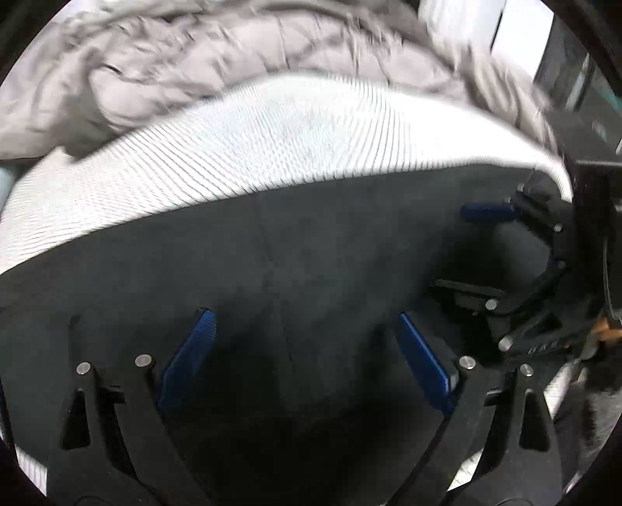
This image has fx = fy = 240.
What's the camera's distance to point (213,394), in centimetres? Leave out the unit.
11
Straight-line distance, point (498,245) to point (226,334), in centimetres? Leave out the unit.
27
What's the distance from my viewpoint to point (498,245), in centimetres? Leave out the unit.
19
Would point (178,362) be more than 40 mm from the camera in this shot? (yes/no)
yes
